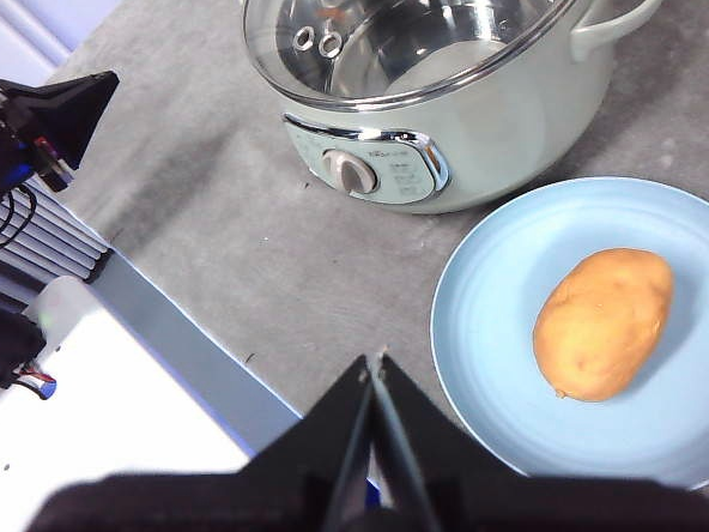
| est. distance the surface at (201, 330) to the surface at (353, 165) | 20.3 cm |
| true distance the surface at (364, 282) to the surface at (404, 503) | 33.3 cm |
| range to the surface at (211, 304) | 46.7 cm |
| the surface at (339, 268) or the surface at (353, 165) nearer camera | the surface at (353, 165) |
